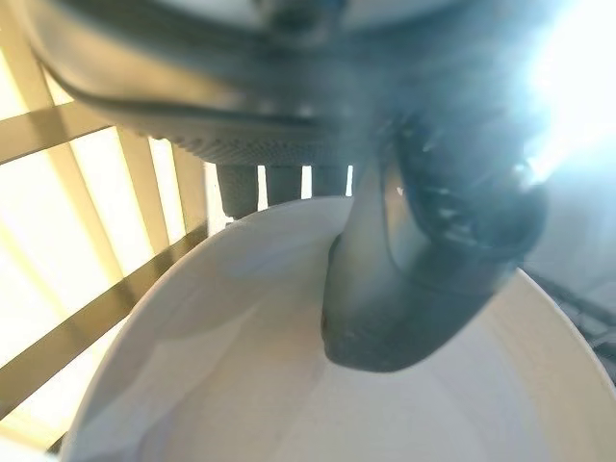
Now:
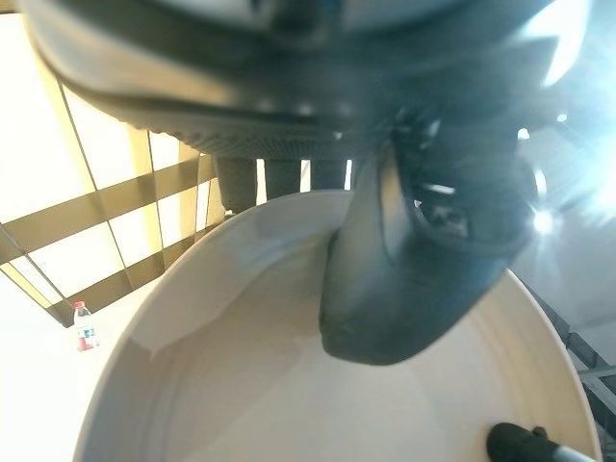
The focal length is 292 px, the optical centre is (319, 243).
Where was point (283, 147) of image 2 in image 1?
on the gripper
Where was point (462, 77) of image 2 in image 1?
moved
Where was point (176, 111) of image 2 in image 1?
on the gripper
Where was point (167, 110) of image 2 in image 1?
on the gripper
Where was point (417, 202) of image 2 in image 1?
moved
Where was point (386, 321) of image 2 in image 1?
on the gripper
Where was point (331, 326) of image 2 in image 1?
on the gripper
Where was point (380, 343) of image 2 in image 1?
on the gripper
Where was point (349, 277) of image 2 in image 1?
moved
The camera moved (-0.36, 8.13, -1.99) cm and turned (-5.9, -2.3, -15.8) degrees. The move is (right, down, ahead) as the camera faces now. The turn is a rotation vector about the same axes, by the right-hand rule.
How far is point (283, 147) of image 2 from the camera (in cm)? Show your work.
In image 1: it moves with the camera, so can't triangulate
Depth ~ 7.2 cm
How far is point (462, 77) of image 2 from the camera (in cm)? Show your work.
In image 1: it moved, so can't triangulate
Depth ~ 5.6 cm
